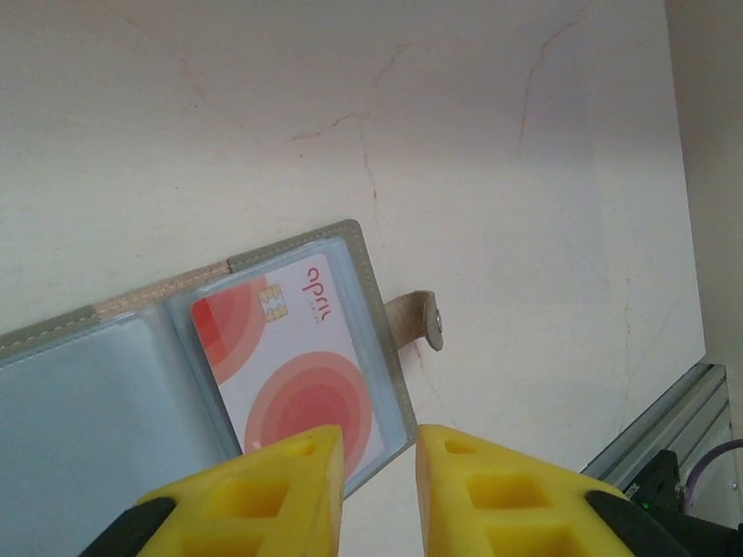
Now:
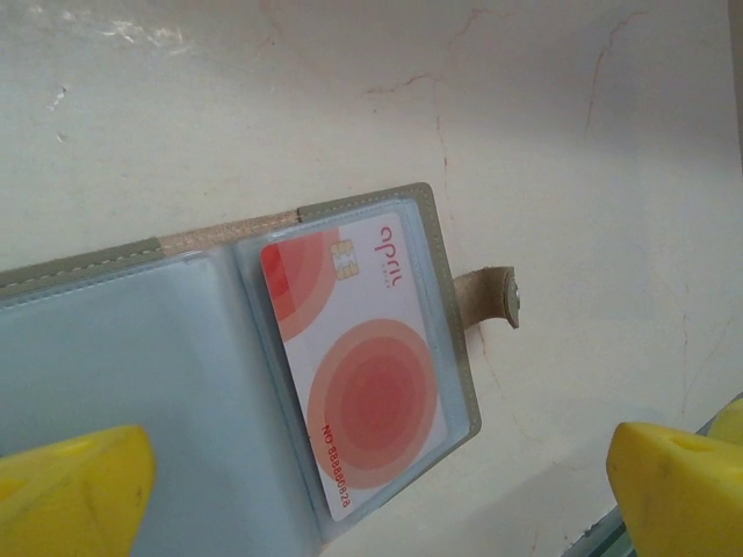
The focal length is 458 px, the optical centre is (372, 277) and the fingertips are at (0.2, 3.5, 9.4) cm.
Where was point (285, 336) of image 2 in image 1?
[218, 380]
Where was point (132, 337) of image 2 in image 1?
[74, 397]
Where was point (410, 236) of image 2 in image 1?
[338, 272]
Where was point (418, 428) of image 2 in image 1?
[354, 445]
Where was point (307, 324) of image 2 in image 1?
[239, 366]
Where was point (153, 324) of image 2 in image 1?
[93, 383]
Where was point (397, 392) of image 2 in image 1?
[331, 416]
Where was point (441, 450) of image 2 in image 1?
[379, 462]
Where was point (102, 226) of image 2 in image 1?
[41, 298]
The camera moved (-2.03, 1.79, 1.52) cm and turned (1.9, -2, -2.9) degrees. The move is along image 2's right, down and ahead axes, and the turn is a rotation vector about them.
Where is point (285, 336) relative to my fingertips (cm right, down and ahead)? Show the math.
In image 1: (218, 380)
Lens distortion: small
With the camera's turn undone = (218, 380) rotated by (-1.9, 2, 2.9) degrees = (229, 387)
Disparity in x = 229 - 285 = -56 px
Pixels from centre = 229 - 372 = -143 px
Depth = (focal length * move right - pixels from centre * move ahead) / disparity = (458 * (-2.03) - (-143) * 1.52) / (-56) = (-929.74 - (-217.36)) / (-56) = -712.38 / (-56) = 12.7 cm
Right of the camera = (x - centre x) * depth / focal length = (285 - 372) * 12.7 / 458 = -2.4 cm
Down from the camera = (y - centre y) * depth / focal length = (336 - 277) * 12.7 / 458 = 1.6 cm
Offset = (right, down, depth) - fingertips = (-2.4, 1.6, 12.7) - (0.2, 3.5, 9.4) = (-2.6, -1.9, 3.3) cm
Is that point where the fingertips would close? no
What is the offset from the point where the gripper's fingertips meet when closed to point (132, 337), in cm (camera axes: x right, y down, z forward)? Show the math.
In image 1: (74, 397)
Lens distortion: small
With the camera's turn undone = (74, 397) rotated by (-1.9, 2, 2.9) degrees = (88, 396)
Disparity in y = 396 - 337 = 59 px
Pixels from centre = 396 - 277 = 119 px
Depth = (focal length * move down - pixels from centre * move ahead) / disparity = (458 * 1.79 - 119 * 1.52) / 59 = (819.82 - 180.88) / 59 = 638.94 / 59 = 10.8 cm
Right of the camera = (x - centre x) * depth / focal length = (132 - 372) * 10.8 / 458 = -5.7 cm
Down from the camera = (y - centre y) * depth / focal length = (337 - 277) * 10.8 / 458 = 1.4 cm
Offset = (right, down, depth) - fingertips = (-5.7, 1.4, 10.8) - (0.2, 3.5, 9.4) = (-5.9, -2.1, 1.4) cm
Is that point where the fingertips would close? no
